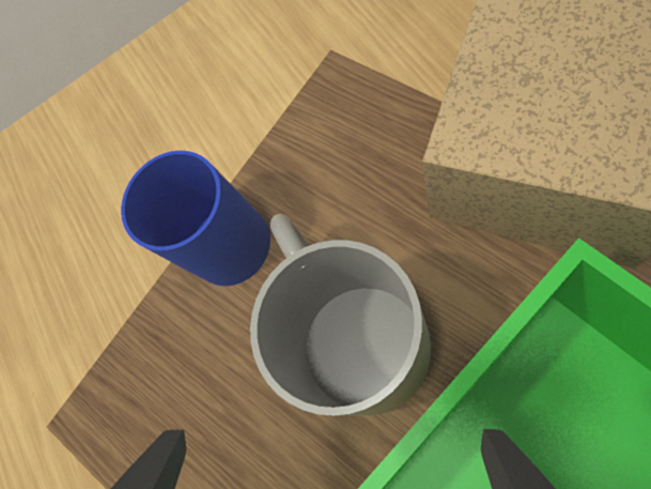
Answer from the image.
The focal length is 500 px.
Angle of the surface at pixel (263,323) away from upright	0°
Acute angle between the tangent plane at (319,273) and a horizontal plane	90°
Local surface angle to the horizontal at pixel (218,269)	90°
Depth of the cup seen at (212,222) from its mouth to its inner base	3 inches
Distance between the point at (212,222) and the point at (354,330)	4 inches
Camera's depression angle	67°
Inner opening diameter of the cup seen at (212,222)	2 inches
